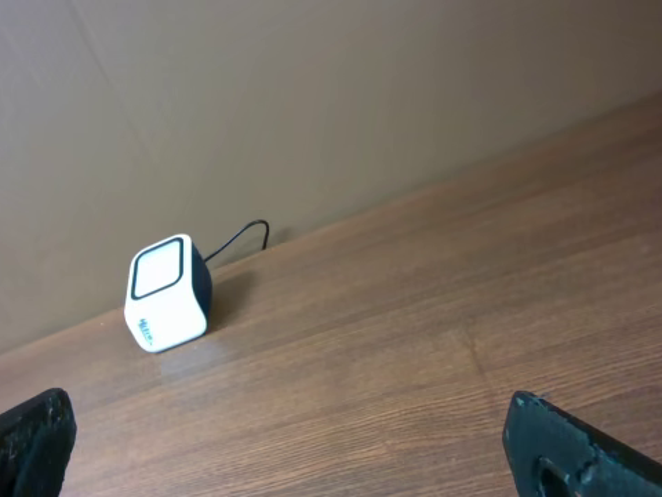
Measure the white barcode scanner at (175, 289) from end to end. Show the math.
True span: about 10.9 cm
Edge pixels: (124, 310), (210, 276)
Span in pixels = sqrt((210 - 124)^2 + (310 - 276)^2) = 92 px
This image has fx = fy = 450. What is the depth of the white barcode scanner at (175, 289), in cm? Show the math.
Distance from the camera = focal length * true span / span in pixels = 450 * 10.9 / 92 = 53.3 cm
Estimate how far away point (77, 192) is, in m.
0.638
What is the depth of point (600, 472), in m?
0.066
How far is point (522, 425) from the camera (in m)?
0.088
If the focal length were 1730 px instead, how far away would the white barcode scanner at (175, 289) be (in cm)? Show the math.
Distance from the camera = focal length * true span / span in pixels = 1730 * 10.9 / 92 = 205.0 cm
